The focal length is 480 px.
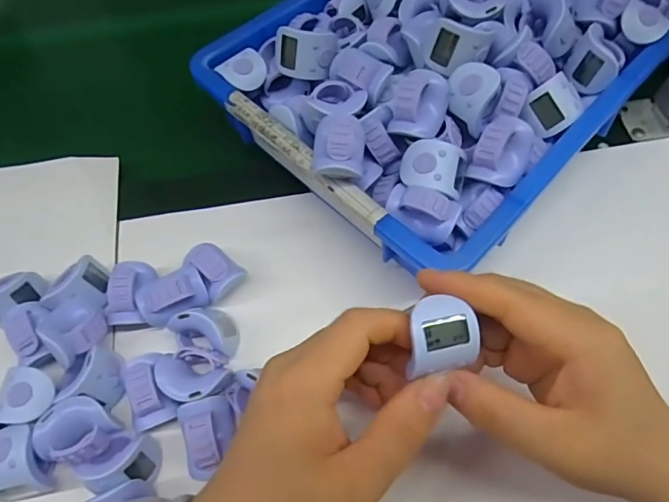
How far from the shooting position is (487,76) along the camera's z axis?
0.924ft

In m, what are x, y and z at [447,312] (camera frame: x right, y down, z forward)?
(0.049, 0.027, 0.210)

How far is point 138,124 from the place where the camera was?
5.045 feet

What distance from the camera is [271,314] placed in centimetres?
32.4

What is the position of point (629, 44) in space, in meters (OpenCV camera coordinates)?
(0.195, -0.136, 0.317)

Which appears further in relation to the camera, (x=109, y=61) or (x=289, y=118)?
(x=109, y=61)

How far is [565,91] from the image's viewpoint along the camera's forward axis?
298 millimetres

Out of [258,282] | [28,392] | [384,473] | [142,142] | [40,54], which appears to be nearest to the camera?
[384,473]

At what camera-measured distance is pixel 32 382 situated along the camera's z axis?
0.270 metres

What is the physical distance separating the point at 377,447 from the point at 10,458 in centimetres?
19.7

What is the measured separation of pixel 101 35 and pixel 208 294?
1335 mm

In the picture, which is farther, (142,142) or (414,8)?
(142,142)

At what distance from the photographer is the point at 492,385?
8.07 inches

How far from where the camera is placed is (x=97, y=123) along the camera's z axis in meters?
1.498

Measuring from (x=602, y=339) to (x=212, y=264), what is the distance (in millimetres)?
219

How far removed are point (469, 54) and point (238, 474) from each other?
0.262 m

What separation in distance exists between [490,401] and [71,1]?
4.803ft

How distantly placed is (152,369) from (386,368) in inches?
5.29

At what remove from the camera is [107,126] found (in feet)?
4.969

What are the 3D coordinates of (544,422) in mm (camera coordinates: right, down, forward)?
(86, 70, 197)

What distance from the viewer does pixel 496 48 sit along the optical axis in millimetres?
307

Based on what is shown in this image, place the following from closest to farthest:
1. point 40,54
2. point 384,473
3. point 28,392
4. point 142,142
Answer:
point 384,473 < point 28,392 < point 40,54 < point 142,142

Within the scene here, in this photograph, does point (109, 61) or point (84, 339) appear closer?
point (84, 339)
